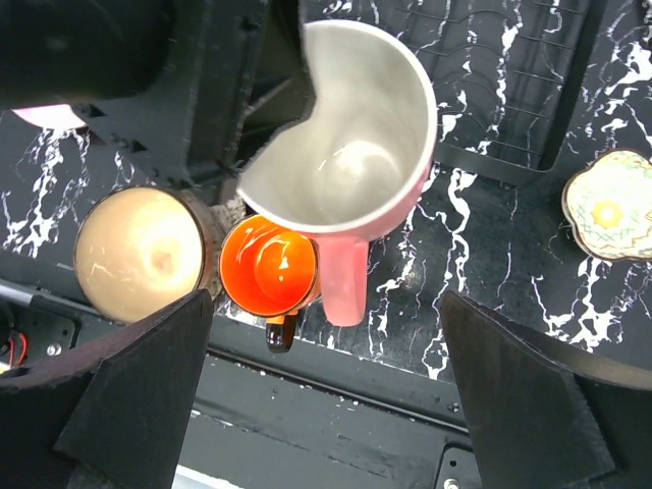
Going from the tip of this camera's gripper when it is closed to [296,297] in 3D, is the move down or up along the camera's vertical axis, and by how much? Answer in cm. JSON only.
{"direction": "down", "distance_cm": 2.8}

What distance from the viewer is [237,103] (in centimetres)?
11.1

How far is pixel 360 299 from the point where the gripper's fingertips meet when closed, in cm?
3.4

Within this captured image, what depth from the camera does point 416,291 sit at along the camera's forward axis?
15.70 inches

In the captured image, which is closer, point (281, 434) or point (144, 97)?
point (144, 97)

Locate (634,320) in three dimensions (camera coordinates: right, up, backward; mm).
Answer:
(284, -67, -368)

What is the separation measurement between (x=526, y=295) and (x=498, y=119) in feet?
0.583

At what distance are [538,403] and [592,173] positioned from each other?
0.353 metres

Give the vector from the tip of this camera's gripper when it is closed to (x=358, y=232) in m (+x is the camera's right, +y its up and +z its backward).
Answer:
(0.012, 0.026, -0.003)

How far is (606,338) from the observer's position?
1.214 feet

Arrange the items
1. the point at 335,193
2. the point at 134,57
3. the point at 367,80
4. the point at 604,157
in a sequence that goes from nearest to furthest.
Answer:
the point at 134,57 < the point at 367,80 < the point at 335,193 < the point at 604,157

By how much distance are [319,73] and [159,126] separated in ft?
0.305

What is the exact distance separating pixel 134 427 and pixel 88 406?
2.1cm

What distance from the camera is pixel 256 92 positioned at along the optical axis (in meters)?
0.134

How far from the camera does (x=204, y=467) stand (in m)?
0.409

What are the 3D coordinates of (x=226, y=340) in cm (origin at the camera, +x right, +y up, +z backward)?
(-11.2, -9.9, -43.0)

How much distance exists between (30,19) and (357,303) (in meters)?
0.138

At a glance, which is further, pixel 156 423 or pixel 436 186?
pixel 436 186

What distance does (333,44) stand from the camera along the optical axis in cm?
15.8

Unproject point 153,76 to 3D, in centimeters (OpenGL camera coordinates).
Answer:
(-4.2, 4.1, -9.5)

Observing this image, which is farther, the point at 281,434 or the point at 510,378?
the point at 281,434

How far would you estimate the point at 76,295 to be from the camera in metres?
0.456

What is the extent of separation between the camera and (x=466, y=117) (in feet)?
1.329

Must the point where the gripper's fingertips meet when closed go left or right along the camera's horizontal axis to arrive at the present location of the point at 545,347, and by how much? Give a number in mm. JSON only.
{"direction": "right", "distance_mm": 51}

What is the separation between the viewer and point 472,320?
0.117m

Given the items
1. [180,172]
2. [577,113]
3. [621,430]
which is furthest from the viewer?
[577,113]
